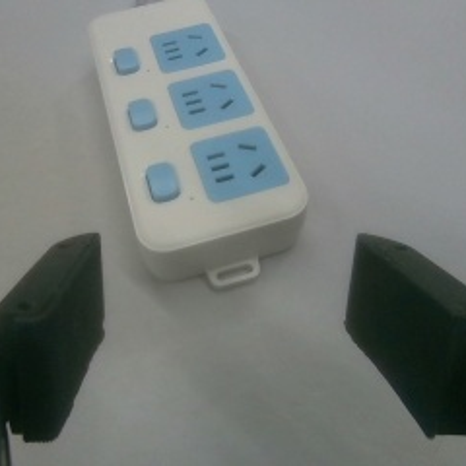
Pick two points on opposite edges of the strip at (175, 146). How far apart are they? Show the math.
Actual size ~ 6.9 cm
Opposite edges: (119, 160), (270, 124)
Size in the image = sqrt((270 - 119)**2 + (160 - 124)**2) = 155 px
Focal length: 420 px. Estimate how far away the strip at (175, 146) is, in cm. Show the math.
Depth = focal length * actual size / size in the image = 420 * 6.9 / 155 = 18.7 cm
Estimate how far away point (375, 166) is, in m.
0.210
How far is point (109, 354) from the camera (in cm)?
17.0
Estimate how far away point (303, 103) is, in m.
0.236
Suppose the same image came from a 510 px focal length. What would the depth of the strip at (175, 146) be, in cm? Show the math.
Depth = focal length * actual size / size in the image = 510 * 6.9 / 155 = 22.7 cm
